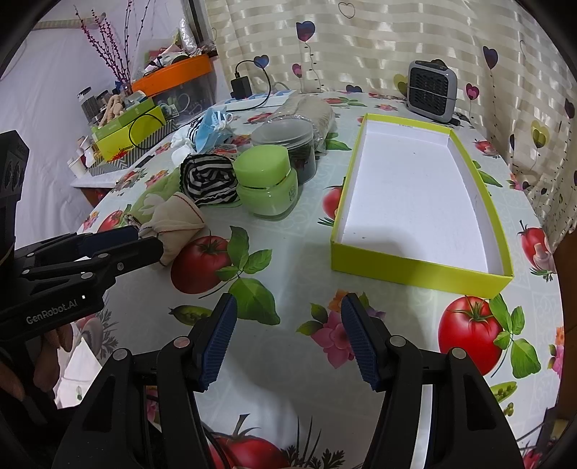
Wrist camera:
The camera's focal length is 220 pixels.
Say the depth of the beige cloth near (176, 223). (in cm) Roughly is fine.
It's about 19 cm away.
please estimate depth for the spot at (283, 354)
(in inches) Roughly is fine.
The spot at (283, 354) sits about 5 in away.
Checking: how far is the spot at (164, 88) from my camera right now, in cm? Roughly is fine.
It's 49 cm away.
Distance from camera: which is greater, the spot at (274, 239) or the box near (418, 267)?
The spot at (274, 239), by depth.
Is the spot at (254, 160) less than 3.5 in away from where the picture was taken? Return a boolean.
False
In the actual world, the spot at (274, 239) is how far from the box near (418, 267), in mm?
Roughly 125 mm.
